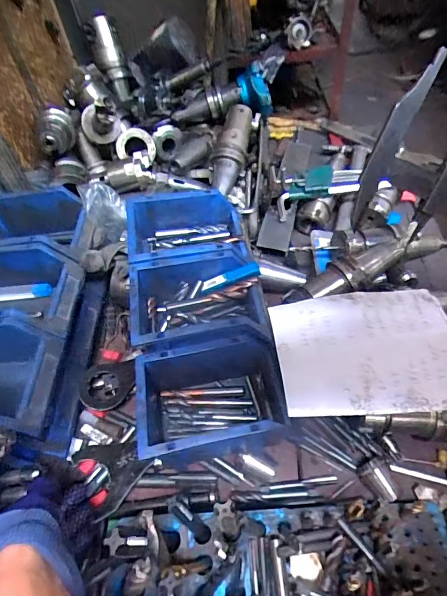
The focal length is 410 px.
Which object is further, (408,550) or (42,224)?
(42,224)

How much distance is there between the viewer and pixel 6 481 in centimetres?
39.7

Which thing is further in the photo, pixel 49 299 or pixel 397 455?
pixel 49 299

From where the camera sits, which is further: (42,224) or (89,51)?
(89,51)

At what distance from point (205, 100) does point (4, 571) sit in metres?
0.68

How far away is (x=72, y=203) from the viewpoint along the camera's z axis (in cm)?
54.3

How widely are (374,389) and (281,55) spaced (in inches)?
51.68

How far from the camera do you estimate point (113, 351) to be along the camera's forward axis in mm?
517

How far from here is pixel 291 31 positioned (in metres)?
1.33

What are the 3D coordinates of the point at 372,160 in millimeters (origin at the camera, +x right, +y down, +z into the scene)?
(93, -86, 253)

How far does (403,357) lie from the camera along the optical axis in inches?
16.70

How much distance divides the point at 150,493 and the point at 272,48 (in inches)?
52.91

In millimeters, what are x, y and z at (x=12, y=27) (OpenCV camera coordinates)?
(-310, -398, 596)

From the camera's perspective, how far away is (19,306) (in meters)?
0.51

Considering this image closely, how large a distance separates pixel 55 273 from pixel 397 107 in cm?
41.5

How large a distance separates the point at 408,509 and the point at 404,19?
2.50 meters

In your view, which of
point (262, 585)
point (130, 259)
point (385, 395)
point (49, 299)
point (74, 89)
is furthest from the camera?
point (74, 89)

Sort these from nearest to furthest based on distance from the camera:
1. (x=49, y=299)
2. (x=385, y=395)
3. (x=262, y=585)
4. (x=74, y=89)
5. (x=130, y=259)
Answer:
1. (x=262, y=585)
2. (x=385, y=395)
3. (x=130, y=259)
4. (x=49, y=299)
5. (x=74, y=89)

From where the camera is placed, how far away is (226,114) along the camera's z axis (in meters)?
0.67

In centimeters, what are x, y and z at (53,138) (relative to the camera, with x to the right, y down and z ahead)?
(-24.7, -23.2, 59.0)

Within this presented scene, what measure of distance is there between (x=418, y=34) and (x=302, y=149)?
2118mm

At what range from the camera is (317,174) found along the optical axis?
23.94 inches

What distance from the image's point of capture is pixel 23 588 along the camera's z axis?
0.770 ft
